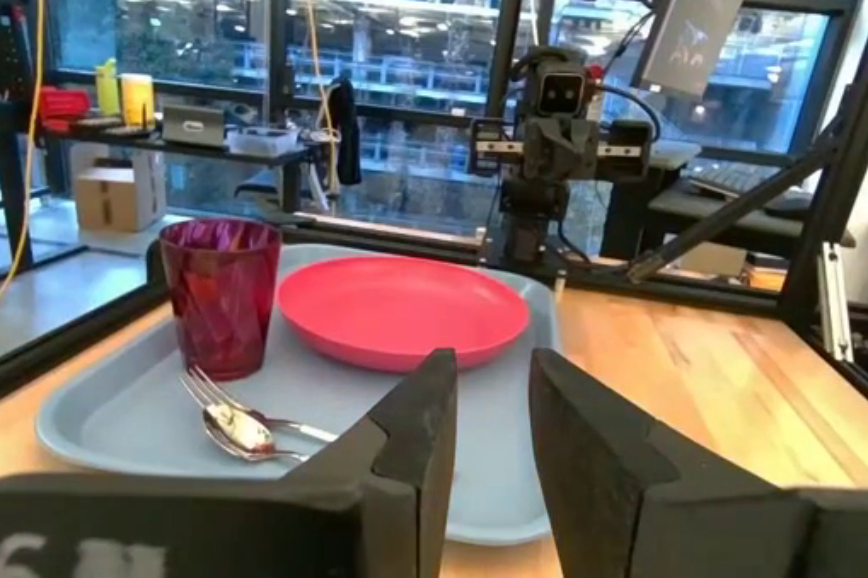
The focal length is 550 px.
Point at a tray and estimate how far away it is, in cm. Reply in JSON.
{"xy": [118, 421], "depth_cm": 37.8}
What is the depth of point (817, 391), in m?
0.54
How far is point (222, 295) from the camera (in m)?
0.42
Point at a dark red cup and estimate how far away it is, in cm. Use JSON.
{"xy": [220, 253], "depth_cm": 40.8}
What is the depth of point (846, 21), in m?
3.07
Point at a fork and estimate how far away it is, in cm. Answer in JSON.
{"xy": [277, 423], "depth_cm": 39.4}
